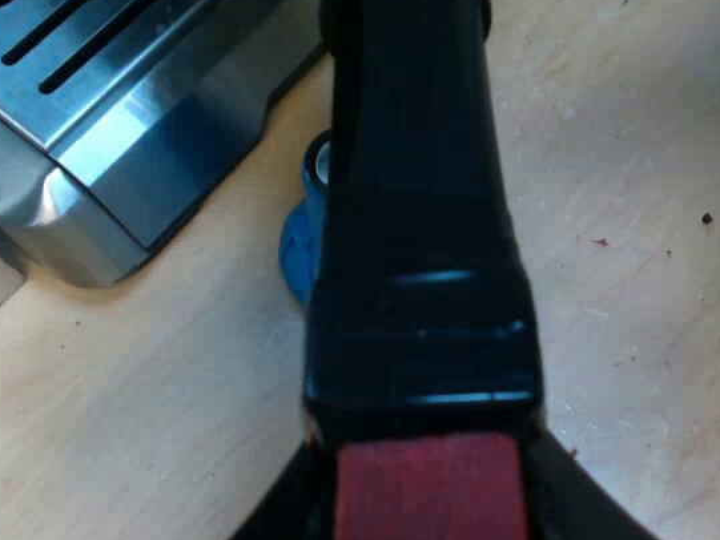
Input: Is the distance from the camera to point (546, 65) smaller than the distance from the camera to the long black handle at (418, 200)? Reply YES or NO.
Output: NO
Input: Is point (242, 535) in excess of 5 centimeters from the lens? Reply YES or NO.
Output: YES
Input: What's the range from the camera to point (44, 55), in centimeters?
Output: 24.4 centimeters
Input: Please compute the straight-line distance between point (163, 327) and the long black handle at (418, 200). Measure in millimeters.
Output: 195 millimeters
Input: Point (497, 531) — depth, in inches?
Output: 3.2 inches
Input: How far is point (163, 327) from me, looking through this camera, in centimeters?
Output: 27.3 centimeters
